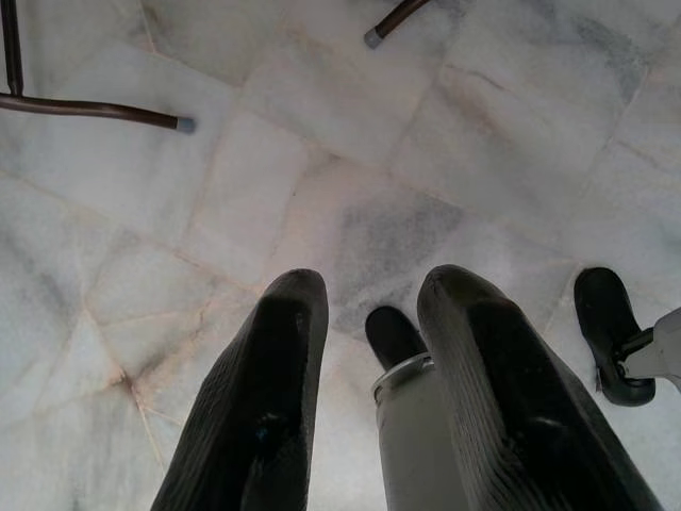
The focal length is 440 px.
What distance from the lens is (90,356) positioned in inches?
27.98

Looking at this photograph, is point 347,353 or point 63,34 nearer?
point 347,353

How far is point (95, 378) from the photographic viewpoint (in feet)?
2.319

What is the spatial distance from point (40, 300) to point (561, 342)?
0.844m

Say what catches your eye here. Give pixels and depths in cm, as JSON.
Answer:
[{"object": "floor", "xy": [318, 160], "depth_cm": 69.7}]

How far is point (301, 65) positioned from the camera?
0.714 meters

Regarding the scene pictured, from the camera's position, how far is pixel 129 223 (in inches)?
28.48

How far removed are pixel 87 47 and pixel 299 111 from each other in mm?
415

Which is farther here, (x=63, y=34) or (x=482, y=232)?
(x=63, y=34)

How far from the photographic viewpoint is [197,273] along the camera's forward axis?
2.305 ft

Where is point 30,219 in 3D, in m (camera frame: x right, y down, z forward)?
(-0.544, -0.066, 0.746)

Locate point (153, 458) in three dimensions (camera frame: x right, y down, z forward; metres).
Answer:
(-0.303, 0.319, 0.687)

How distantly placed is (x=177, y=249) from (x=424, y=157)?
0.426 m

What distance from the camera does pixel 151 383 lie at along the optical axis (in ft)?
2.282

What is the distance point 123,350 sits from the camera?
70.5cm

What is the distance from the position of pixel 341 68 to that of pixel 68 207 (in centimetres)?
51.9

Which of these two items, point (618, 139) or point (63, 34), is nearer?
point (618, 139)

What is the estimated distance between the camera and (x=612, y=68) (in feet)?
2.190
